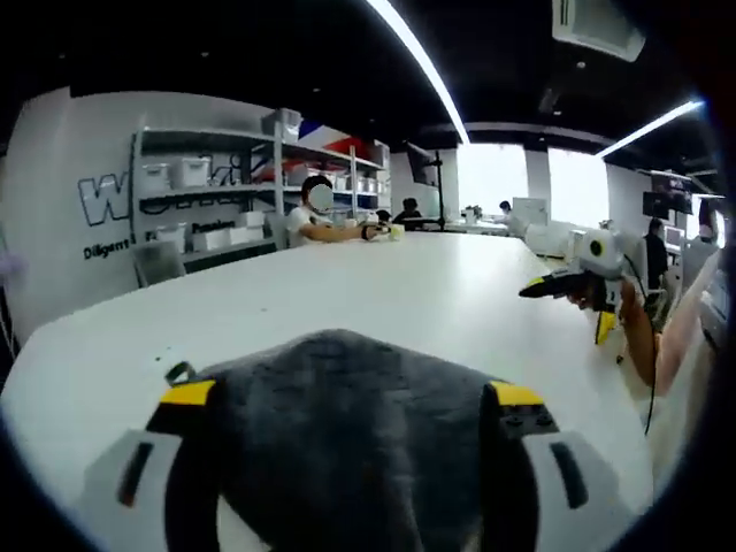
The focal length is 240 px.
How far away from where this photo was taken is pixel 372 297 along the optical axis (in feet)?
1.612

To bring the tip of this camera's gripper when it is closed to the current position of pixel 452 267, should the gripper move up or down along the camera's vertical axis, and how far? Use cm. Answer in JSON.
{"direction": "up", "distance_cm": 7.9}

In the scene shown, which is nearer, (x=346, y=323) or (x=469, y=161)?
(x=346, y=323)

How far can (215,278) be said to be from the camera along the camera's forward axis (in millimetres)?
683

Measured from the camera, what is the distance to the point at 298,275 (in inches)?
27.15

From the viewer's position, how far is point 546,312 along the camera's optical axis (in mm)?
357

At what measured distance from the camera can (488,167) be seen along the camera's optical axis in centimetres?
464.5

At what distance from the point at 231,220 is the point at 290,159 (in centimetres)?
130.0

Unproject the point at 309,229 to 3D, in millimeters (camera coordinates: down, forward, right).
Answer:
(-288, 1438, -317)

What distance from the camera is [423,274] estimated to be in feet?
2.145

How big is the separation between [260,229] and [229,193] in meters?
0.661

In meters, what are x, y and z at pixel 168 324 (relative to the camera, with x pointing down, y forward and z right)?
(0.095, 0.355, -0.380)

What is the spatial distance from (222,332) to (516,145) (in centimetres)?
625.1

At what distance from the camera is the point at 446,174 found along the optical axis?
5203mm

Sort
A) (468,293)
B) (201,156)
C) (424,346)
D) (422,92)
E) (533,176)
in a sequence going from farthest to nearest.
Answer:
(533,176) → (422,92) → (201,156) → (468,293) → (424,346)

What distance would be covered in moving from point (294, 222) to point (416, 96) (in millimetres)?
3406

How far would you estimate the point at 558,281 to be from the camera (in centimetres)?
27.6

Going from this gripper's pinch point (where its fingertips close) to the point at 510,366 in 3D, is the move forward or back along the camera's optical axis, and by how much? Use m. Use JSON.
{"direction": "forward", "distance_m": 0.111}

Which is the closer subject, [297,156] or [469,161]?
[297,156]

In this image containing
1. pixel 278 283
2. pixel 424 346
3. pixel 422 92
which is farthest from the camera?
pixel 422 92

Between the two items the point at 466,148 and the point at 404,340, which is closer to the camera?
the point at 404,340

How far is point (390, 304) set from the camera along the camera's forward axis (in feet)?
1.479

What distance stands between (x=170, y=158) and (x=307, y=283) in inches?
94.47

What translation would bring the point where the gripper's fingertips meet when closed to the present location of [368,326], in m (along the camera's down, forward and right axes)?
(0.026, 0.246, 0.013)

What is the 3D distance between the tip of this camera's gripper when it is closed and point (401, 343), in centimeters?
20.2

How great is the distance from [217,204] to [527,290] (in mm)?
2883

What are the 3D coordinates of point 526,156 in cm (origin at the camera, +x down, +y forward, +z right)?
(-277.4, 413.2, 381.6)
